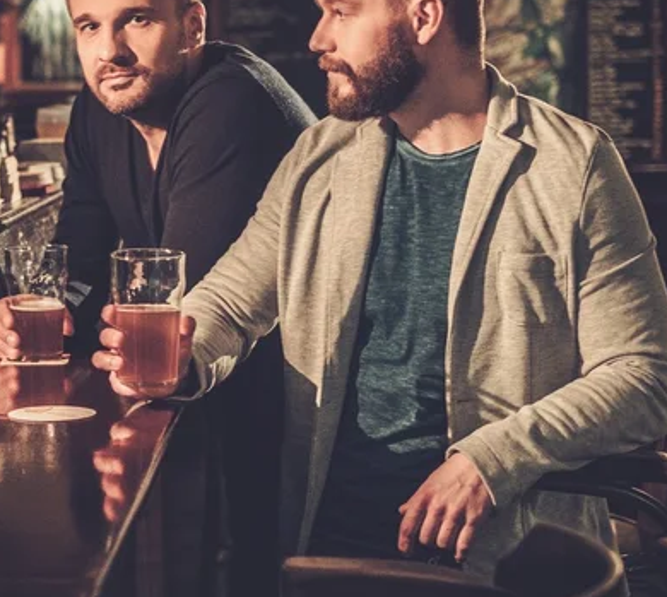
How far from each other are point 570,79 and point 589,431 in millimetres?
6457

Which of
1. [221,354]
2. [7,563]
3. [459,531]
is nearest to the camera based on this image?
[7,563]

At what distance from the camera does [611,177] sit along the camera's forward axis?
2259mm

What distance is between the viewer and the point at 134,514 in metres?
1.81

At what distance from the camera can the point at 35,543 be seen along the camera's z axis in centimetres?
166

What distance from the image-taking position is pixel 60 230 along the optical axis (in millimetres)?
3160

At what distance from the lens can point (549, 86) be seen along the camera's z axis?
840 cm

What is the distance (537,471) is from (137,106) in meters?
1.10

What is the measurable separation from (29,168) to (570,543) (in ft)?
9.50

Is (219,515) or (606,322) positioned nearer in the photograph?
(606,322)

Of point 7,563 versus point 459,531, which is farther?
point 459,531

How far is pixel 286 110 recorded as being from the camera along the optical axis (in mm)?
2997

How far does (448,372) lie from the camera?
89.5 inches

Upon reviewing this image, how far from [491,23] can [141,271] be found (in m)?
6.33

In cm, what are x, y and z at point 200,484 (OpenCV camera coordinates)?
(-26, 37, 308)

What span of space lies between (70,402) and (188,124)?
26.2 inches

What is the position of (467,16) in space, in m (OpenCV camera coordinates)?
(0.20, -0.43, 2.37)

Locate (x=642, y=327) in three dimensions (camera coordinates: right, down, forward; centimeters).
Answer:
(44, 4, 222)

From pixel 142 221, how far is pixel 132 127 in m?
0.19

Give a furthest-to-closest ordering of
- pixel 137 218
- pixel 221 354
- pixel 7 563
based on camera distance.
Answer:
pixel 137 218 → pixel 221 354 → pixel 7 563

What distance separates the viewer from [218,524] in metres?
3.48

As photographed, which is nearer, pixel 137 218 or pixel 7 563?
pixel 7 563

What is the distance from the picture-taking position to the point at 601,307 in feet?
7.32
